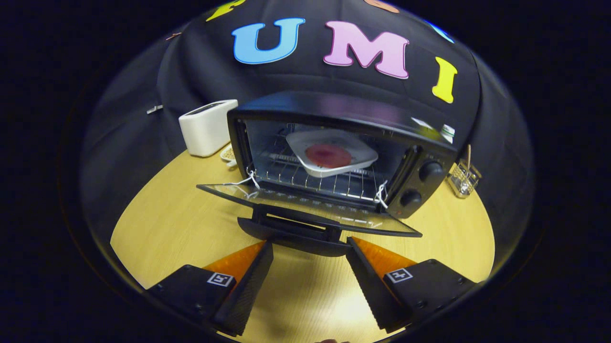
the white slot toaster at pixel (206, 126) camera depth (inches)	13.6
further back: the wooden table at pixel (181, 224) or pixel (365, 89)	pixel (365, 89)
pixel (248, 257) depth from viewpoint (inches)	4.1
